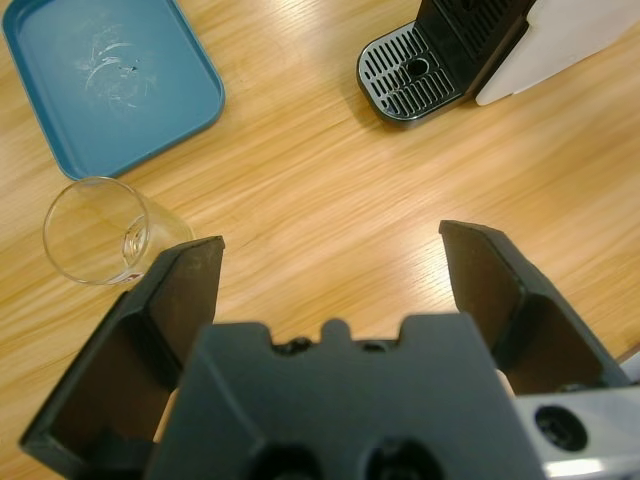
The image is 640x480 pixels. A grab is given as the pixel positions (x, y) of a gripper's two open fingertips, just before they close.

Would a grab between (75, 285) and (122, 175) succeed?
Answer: Yes

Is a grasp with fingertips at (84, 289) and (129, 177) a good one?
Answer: Yes

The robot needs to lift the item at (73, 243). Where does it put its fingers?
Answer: [[87, 291], [121, 176]]

